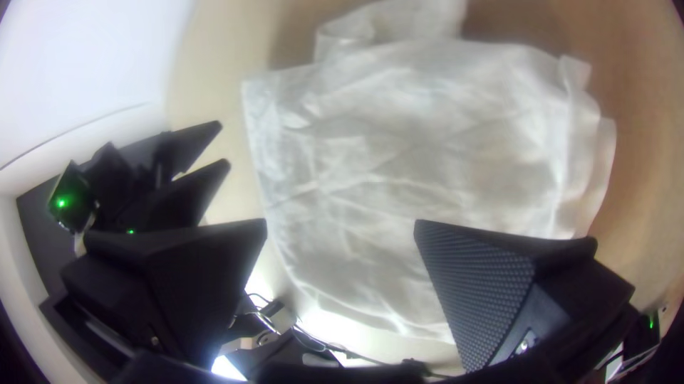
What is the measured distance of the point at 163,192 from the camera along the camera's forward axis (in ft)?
0.507

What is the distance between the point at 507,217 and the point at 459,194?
0.045 meters

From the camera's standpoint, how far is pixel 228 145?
38.5 centimetres

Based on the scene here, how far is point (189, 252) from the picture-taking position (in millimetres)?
52

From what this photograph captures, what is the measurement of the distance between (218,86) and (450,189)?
0.365 meters

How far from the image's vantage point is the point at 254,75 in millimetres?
279

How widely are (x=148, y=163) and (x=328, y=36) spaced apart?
22.0cm

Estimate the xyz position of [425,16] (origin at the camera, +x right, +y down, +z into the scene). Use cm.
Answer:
(5.8, -10.4, 14.3)

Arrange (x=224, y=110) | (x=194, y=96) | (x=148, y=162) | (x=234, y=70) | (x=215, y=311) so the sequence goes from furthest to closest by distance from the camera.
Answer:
1. (x=194, y=96)
2. (x=224, y=110)
3. (x=234, y=70)
4. (x=148, y=162)
5. (x=215, y=311)

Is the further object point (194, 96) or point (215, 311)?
point (194, 96)

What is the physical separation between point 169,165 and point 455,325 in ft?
0.937

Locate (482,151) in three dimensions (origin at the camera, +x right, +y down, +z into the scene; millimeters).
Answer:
(98, -9, 152)

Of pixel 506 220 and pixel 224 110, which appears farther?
pixel 224 110

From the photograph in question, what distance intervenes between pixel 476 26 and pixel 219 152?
44.4 centimetres

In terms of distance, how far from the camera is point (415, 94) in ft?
0.550

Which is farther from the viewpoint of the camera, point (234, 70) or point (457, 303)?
point (234, 70)

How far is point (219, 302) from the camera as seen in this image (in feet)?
0.210

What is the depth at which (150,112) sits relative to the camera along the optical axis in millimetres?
975

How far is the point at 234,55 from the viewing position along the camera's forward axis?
0.295m

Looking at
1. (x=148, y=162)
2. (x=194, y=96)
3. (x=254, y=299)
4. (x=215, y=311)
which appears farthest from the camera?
(x=254, y=299)

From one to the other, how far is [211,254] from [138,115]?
135.6 centimetres

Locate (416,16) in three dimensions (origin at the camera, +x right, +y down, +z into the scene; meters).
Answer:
(0.053, -0.105, 0.147)

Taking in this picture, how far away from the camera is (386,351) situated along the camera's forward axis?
0.321 m
